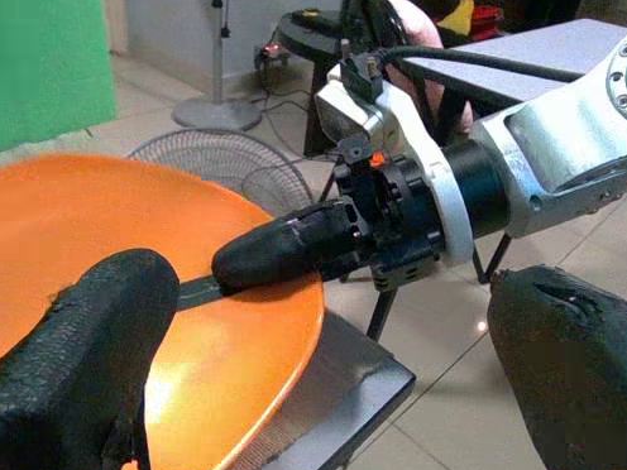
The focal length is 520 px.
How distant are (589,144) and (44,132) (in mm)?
401

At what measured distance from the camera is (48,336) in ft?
0.21

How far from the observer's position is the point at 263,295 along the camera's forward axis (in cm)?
26.1

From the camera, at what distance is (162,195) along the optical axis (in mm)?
306

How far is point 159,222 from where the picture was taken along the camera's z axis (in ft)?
0.99

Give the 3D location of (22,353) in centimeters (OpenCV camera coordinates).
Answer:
(-3.6, 1.5, 6.2)

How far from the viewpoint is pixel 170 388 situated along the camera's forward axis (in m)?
0.23

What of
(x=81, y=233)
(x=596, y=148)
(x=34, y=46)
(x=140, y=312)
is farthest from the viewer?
(x=34, y=46)

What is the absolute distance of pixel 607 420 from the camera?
6.9 cm

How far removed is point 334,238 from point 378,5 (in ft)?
3.12

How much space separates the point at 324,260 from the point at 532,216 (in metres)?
0.10

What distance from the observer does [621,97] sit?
208 millimetres

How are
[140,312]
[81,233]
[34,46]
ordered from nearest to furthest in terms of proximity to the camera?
1. [140,312]
2. [81,233]
3. [34,46]

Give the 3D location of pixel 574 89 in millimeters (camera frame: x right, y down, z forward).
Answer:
(108, -60, 221)

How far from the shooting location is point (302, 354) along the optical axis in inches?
8.75

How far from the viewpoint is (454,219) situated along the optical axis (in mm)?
224

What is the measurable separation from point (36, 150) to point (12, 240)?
6.80 inches

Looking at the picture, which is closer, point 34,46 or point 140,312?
point 140,312

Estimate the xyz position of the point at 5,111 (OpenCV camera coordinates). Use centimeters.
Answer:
(-24.1, -9.6, 39.3)

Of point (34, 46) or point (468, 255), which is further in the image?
point (34, 46)

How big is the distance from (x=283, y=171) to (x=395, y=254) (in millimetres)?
713

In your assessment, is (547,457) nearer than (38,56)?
Yes
